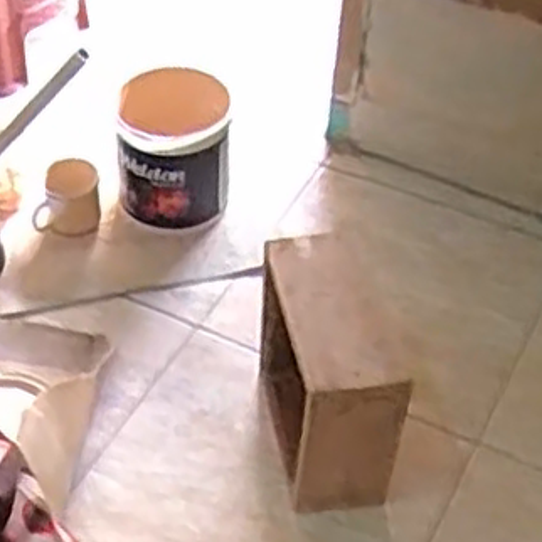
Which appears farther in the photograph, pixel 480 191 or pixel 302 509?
pixel 480 191

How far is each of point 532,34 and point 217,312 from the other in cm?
53.9

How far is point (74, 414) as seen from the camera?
1.209 m

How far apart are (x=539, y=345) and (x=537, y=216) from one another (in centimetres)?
24.3

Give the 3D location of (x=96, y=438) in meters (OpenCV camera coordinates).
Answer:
(-0.221, 0.213, 1.290)

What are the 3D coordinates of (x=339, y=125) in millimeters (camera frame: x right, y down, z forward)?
(107, -234, 1708)

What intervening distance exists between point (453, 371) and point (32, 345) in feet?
1.814

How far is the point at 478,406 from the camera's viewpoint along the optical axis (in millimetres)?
1305

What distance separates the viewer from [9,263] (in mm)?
1510

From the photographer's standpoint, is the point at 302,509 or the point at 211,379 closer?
the point at 302,509

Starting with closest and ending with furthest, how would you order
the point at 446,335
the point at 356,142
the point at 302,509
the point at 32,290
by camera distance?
1. the point at 302,509
2. the point at 446,335
3. the point at 32,290
4. the point at 356,142

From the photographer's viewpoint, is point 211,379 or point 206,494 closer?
point 206,494

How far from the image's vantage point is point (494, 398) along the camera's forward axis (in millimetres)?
1315

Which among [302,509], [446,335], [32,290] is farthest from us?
[32,290]

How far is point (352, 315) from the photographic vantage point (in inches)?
44.66

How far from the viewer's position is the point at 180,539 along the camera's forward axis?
3.948 ft

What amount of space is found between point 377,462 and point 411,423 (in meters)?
0.149

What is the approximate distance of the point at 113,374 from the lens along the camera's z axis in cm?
134.7

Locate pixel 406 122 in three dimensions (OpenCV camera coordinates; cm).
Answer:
(19.6, -21.8, 157.1)

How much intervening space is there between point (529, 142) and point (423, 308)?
0.291 m

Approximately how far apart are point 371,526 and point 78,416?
36.5cm

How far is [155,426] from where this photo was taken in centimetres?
131.0

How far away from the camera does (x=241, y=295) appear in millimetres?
1463
